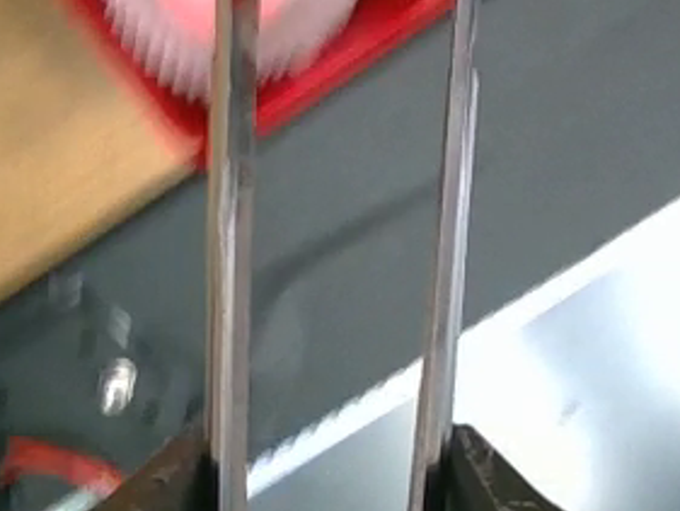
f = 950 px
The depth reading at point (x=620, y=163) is 15.0 inches.
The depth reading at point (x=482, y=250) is 15.1 inches.
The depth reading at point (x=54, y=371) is 14.1 inches.
